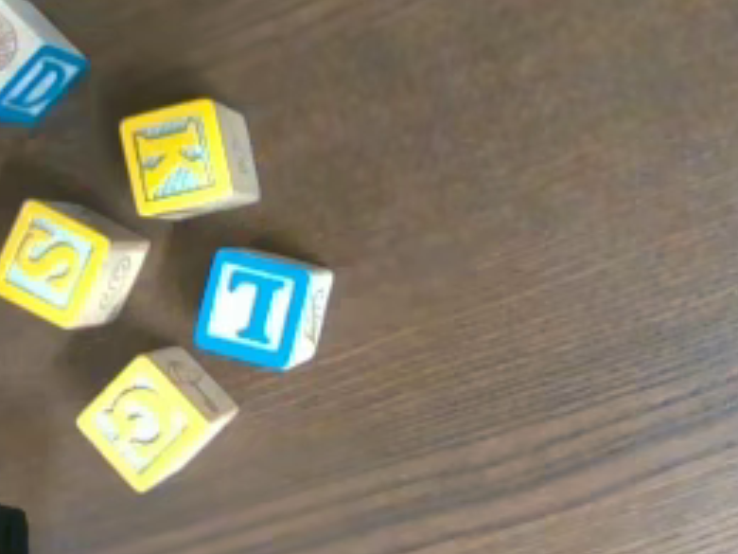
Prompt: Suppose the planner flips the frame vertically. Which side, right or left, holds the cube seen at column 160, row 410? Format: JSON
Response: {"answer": "left"}

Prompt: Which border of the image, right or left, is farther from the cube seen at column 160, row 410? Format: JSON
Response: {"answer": "right"}

